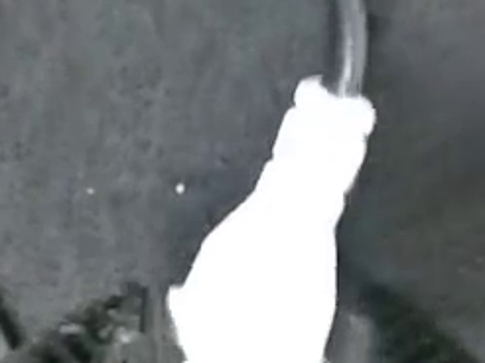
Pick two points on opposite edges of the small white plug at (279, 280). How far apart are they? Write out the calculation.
Physical span ≈ 1.9 cm
Opposite edges: (191, 266), (335, 290)
Apparent span = sqrt((335 - 191)^2 + (290 - 266)^2) = 146 px
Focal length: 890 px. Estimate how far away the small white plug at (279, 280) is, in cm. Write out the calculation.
Depth = focal length * physical span / apparent span = 890 * 1.9 / 146 = 11.6 cm
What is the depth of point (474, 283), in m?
0.12
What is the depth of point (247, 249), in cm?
11.4
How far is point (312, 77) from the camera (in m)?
0.11
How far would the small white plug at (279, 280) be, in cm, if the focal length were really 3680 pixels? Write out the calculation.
Depth = focal length * physical span / apparent span = 3680 * 1.9 / 146 = 47.9 cm
